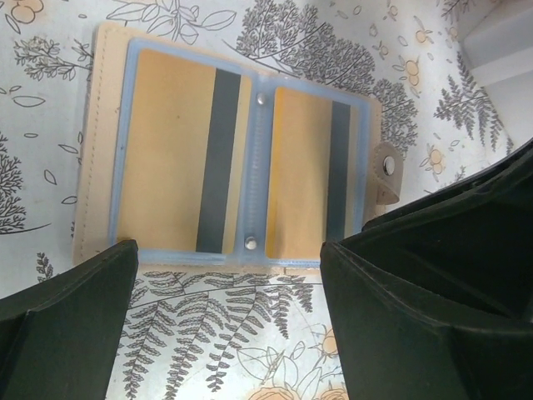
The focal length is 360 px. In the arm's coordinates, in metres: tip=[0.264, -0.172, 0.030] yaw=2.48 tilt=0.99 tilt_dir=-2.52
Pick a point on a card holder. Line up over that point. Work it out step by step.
Card holder: pixel (234, 174)
Where the gripper would land: (210, 245)
Offset right in the picture ≈ 0.012 m
Offset up in the picture ≈ 0.035 m
Picture right, in the arm's axes = (cos(yaw), sin(yaw)) = (cos(2.48), sin(2.48)) = (-0.789, 0.614)
Picture up, in the arm's axes = (-sin(yaw), cos(yaw)) = (-0.614, -0.789)
Move = offset right · picture right + offset up · picture up = 0.012 · (-0.789, 0.614) + 0.035 · (-0.614, -0.789) = (-0.031, -0.020) m
New position = tip + move = (0.264, -0.172) + (-0.031, -0.020) = (0.233, -0.192) m
Distance to move = √((-0.031)² + (-0.020)²) = 0.037 m
Lined up before moving (within 0.02 m)? 0.037 ≥ 0.02, so no
